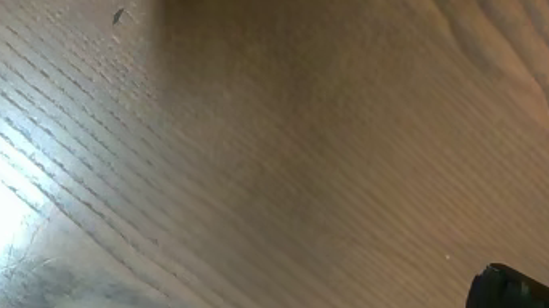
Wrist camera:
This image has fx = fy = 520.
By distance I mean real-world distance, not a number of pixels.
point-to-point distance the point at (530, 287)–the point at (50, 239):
8 in.
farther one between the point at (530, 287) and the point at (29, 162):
The point at (29, 162).
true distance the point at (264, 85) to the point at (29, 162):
4 in.
